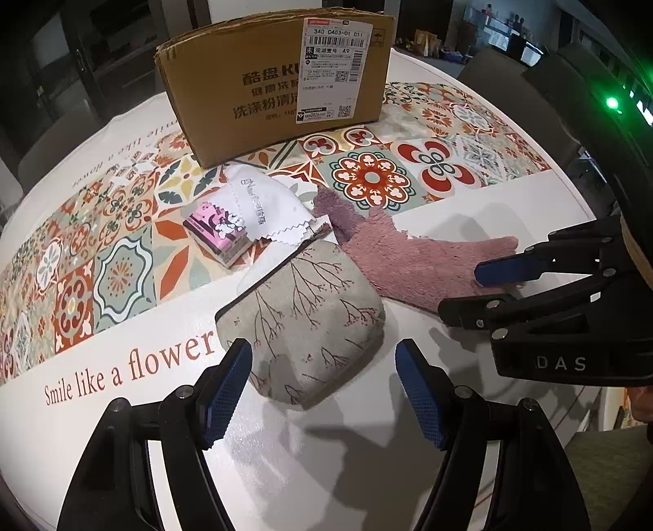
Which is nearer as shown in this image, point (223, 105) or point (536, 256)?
point (536, 256)

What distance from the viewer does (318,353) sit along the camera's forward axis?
0.13 meters

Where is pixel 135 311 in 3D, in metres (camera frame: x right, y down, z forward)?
(-0.167, 0.030, 0.176)

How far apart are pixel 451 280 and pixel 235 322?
153mm

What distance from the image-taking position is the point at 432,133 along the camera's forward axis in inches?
10.99

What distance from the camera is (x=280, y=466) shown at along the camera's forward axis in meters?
0.13

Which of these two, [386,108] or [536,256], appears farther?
[386,108]

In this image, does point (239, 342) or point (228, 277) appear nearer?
point (239, 342)

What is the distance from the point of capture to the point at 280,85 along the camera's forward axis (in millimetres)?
190

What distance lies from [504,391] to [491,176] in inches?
9.88

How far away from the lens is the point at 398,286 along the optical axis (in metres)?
0.17

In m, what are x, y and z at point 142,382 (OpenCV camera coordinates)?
(-0.147, 0.085, 0.151)

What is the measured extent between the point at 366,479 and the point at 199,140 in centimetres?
32.8

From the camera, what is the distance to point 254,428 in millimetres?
144

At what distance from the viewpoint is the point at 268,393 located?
13.0 cm

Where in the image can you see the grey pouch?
(304,323)

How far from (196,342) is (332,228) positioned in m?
0.14

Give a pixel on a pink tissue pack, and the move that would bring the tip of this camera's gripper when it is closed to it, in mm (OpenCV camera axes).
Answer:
(216, 237), offset (-79, -65, 42)

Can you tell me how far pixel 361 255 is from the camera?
17.5 cm
